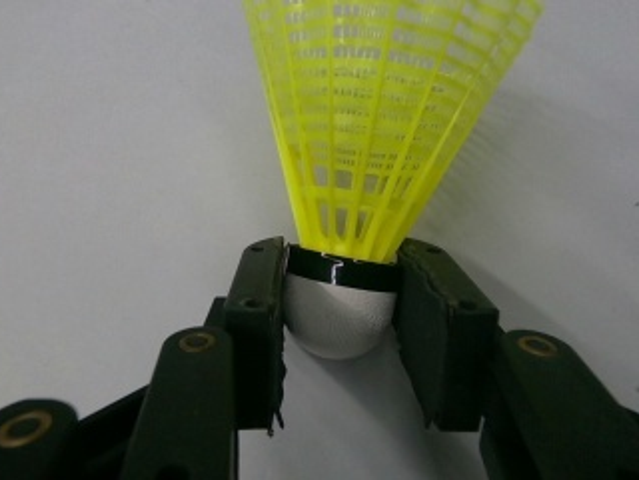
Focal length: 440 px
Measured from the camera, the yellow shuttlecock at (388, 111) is 69 mm away.
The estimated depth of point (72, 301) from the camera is 125 mm.
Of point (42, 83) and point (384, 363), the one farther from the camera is point (42, 83).
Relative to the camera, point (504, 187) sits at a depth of 120 mm.
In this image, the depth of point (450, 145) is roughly 74 mm.
